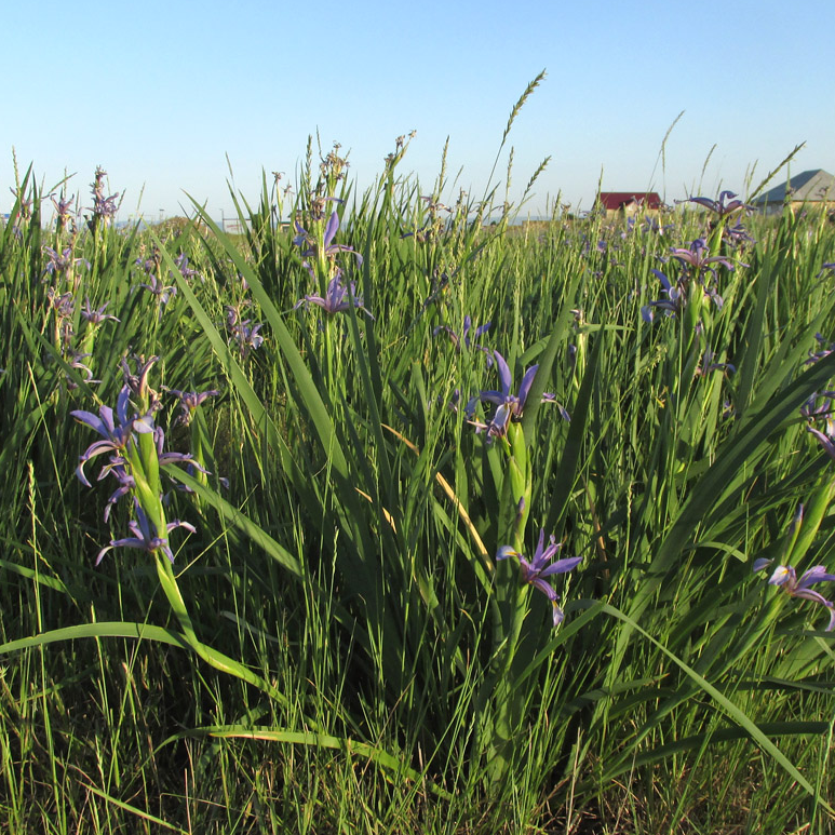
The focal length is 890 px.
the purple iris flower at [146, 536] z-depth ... 60.9 cm
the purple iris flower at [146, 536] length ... 6.7 cm
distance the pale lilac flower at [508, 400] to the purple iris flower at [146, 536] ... 27.7 cm
